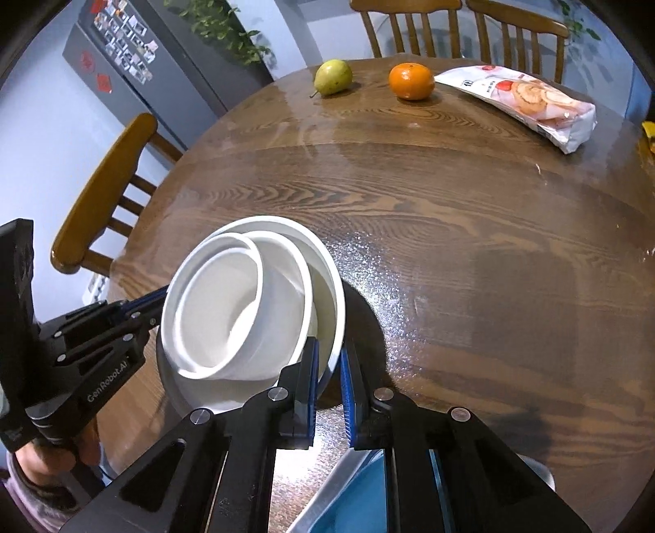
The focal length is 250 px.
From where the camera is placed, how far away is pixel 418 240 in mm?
181

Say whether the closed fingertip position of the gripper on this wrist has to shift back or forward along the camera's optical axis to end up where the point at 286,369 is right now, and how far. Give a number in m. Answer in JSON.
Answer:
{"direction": "back", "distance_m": 0.035}

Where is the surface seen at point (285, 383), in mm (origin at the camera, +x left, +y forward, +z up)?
(14, 85, -37)

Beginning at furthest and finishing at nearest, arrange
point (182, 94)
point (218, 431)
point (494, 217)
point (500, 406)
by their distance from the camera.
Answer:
point (182, 94), point (494, 217), point (500, 406), point (218, 431)

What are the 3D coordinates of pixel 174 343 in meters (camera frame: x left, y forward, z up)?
(0.094, 0.133, -0.039)

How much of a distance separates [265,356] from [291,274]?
0.158ft

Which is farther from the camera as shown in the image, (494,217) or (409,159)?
(409,159)

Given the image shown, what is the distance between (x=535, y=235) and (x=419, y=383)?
14.9cm

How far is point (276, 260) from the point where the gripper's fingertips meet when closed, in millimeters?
59

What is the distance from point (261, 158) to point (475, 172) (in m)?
0.253

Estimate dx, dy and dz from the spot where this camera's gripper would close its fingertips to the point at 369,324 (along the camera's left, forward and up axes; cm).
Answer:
(-2.9, 4.0, 0.7)

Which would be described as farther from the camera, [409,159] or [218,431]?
[409,159]

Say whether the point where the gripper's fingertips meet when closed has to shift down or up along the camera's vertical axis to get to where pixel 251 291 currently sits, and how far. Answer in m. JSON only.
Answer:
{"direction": "up", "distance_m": 0.029}

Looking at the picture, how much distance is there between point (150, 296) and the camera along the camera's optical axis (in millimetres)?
155

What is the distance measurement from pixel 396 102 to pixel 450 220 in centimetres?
20.9

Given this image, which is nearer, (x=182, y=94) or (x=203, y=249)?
(x=203, y=249)

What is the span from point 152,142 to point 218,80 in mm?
678

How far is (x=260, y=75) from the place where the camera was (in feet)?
3.271

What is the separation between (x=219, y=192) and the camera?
0.296 metres

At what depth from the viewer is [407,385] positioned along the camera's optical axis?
144 mm

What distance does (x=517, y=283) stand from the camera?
14.2 cm

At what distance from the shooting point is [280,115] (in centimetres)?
34.1

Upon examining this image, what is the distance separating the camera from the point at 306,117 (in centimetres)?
31.1

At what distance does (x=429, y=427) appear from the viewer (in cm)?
6.5

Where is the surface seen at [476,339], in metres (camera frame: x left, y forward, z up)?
(-0.098, 0.140, -0.038)

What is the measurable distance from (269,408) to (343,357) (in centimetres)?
4.3

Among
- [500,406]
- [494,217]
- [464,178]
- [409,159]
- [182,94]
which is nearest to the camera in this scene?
[500,406]
